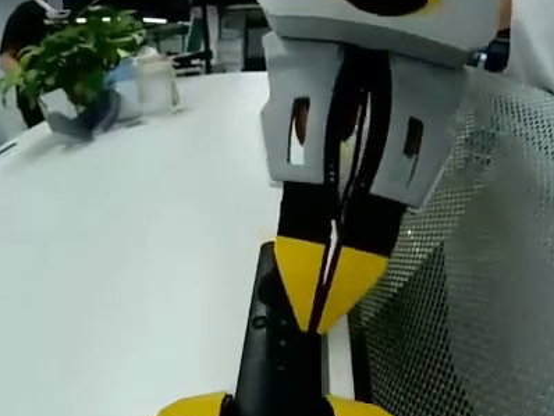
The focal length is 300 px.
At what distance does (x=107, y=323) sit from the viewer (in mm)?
152

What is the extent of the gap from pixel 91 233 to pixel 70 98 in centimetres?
48.8

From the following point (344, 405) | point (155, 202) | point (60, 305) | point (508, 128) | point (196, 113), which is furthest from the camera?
point (196, 113)

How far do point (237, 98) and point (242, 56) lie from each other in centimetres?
563.0

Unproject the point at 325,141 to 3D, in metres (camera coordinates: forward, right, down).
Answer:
(0.118, 0.019, -0.028)

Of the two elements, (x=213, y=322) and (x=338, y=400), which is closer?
(x=338, y=400)

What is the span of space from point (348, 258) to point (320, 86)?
7.3 centimetres

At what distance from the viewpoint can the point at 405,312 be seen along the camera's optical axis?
17.3cm

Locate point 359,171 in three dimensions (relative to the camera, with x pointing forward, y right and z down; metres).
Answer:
(0.122, 0.035, -0.016)

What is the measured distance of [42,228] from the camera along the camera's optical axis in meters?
0.243

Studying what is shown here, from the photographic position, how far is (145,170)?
1.135 ft

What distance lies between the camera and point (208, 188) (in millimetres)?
297

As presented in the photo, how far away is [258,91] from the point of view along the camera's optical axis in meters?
0.830

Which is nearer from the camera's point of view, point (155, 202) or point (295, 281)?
point (295, 281)

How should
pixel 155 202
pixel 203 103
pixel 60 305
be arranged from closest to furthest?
pixel 60 305, pixel 155 202, pixel 203 103

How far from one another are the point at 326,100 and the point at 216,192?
0.194 meters

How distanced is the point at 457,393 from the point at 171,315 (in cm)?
17.5

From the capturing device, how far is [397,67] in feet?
0.337

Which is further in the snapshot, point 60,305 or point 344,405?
point 60,305

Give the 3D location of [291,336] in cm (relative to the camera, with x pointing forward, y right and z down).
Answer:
(13.7, 0.7, 6.4)

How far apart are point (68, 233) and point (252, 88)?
78.5 centimetres

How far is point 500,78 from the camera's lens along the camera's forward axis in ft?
0.490

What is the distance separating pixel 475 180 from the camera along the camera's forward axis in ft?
0.522
